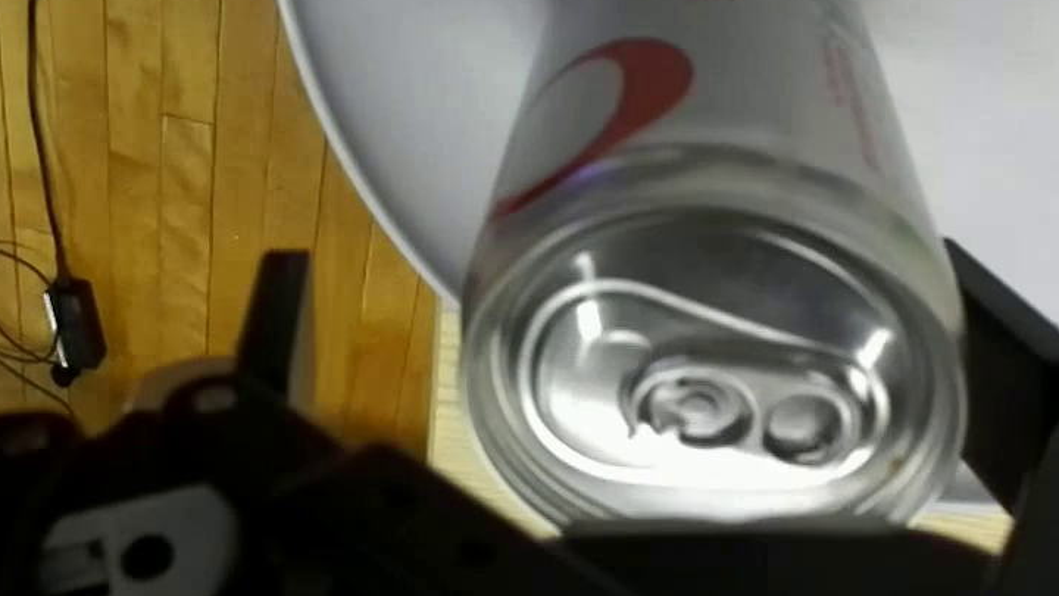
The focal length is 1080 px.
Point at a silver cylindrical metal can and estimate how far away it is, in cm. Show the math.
Pixel: (715, 378)
Edges: (491, 207), (921, 200)
Span in pixels = sqrt((921 - 491)^2 + (207 - 200)^2) = 430 px
True span ≈ 5.0 cm
Depth = focal length * true span / span in pixels = 1080 * 5.0 / 430 = 12.6 cm
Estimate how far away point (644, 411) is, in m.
0.12
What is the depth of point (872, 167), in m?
0.12
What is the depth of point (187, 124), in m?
1.21
